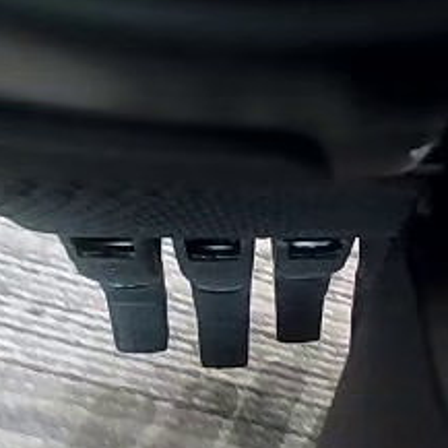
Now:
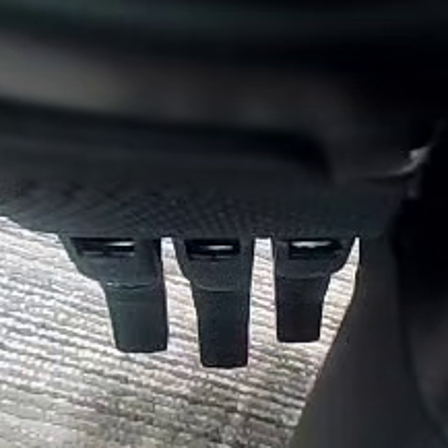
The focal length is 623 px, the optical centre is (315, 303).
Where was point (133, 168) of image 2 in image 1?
on the gripper
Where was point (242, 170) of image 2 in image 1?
on the gripper
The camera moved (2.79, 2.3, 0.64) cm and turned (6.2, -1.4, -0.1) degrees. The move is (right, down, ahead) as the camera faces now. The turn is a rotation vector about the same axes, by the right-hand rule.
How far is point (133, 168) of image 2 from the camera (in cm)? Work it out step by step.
Same point in image 1: it moves with the camera, so can't triangulate
Estimated depth ≈ 6.1 cm
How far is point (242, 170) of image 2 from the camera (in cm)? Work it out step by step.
Same point in image 1: it moves with the camera, so can't triangulate
Estimated depth ≈ 6.2 cm
